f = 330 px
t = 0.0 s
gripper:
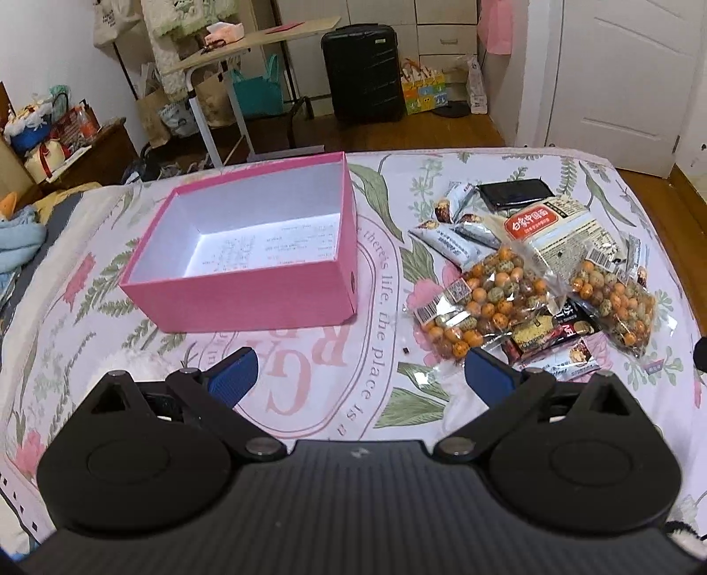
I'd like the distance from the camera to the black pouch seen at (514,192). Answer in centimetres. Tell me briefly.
47.3 centimetres from the camera.
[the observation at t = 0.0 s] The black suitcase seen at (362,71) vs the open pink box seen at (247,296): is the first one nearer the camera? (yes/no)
no
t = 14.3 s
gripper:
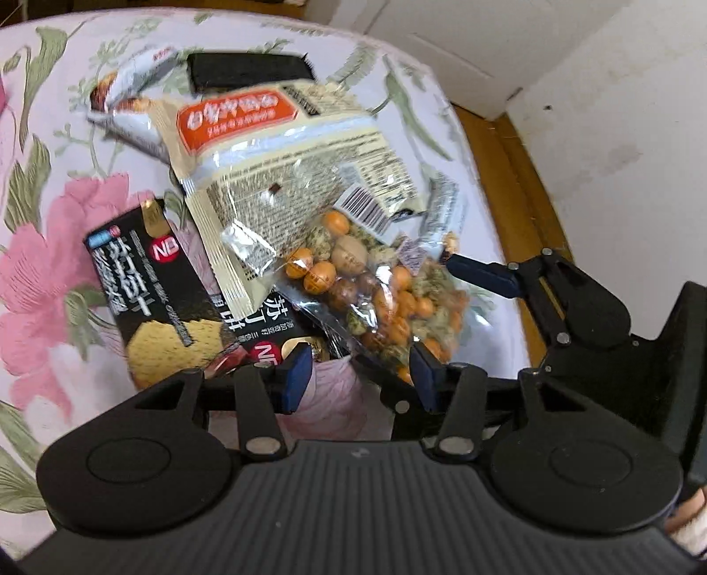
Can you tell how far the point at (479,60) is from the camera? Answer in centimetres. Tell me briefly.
About 116.9 centimetres.
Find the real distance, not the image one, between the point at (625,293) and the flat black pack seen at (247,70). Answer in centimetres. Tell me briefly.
About 144.8 centimetres apart.
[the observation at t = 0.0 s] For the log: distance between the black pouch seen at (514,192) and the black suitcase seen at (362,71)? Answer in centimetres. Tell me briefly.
roughly 130.5 centimetres
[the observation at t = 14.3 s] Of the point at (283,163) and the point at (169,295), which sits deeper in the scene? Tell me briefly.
The point at (283,163), I'd say.
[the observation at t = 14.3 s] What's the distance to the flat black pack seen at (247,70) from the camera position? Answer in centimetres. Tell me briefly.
Approximately 24.6 centimetres.
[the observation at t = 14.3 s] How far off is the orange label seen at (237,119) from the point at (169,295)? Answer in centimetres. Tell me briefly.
Straight line: 11.4 centimetres.
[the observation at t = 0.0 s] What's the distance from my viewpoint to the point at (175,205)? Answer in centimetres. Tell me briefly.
I'd estimate 47.1 centimetres.
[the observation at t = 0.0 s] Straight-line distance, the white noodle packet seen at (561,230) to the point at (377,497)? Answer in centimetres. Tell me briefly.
Just about 42.7 centimetres.
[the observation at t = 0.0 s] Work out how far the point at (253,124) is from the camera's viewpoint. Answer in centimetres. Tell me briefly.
That's 149.8 centimetres.
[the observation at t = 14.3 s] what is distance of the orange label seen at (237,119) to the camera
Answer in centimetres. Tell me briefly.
Looks like 18.1 centimetres.
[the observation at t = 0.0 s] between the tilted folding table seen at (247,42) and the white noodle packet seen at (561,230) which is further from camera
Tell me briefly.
Farther: the tilted folding table
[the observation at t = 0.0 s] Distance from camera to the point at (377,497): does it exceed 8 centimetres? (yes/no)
no
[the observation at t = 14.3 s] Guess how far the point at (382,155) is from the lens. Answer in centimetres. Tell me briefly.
Maybe 24.0 centimetres.
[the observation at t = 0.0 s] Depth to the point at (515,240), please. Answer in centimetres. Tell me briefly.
That's 38.3 centimetres.
